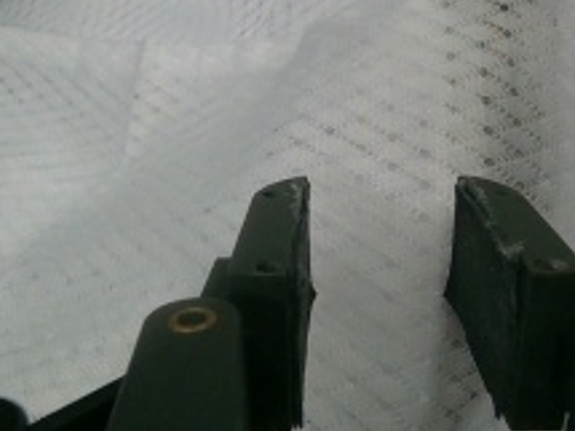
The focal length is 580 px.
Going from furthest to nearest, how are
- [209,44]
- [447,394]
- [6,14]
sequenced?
[6,14] → [209,44] → [447,394]

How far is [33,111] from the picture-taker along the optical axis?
0.736 ft

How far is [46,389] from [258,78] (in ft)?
0.370

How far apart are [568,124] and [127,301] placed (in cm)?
12.6

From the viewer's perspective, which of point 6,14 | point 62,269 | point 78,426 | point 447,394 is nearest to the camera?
point 78,426

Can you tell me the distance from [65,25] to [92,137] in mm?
62

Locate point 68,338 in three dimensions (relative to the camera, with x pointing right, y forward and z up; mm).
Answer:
(-57, 159, -32)

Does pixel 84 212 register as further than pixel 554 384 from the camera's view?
Yes

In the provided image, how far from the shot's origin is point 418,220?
0.390 ft

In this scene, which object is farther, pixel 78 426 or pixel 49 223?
pixel 49 223

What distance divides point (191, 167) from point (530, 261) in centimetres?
13.2

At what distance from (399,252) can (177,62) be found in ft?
0.417

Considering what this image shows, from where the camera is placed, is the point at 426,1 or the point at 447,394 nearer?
the point at 447,394

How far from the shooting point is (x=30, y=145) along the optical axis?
8.56 inches

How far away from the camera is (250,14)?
0.217 metres

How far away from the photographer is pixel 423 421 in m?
0.103

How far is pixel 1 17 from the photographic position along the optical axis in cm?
25.6

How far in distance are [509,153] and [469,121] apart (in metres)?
0.012

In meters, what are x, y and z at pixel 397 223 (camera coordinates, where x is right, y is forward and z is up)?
(0.023, 0.121, -0.002)

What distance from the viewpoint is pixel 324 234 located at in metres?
0.128

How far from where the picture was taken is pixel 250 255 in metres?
0.079

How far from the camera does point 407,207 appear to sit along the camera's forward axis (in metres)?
0.120

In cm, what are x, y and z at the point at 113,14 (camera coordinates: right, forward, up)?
(-6.8, 23.9, 8.0)
